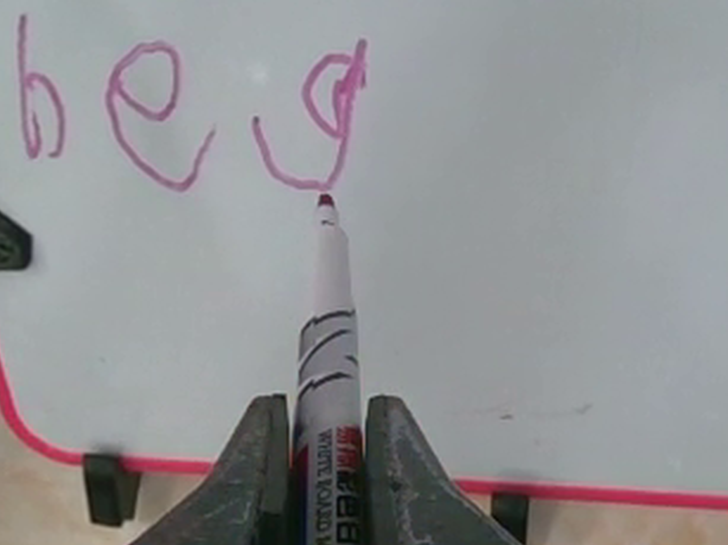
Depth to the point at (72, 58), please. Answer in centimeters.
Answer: 30.0 cm
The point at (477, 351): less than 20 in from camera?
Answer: yes
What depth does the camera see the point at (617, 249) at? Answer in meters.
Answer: 0.303 m
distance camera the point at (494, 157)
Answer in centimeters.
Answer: 29.9 cm
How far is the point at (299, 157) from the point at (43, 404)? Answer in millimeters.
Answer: 144 mm
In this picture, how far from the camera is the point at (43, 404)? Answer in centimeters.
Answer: 37.4 cm
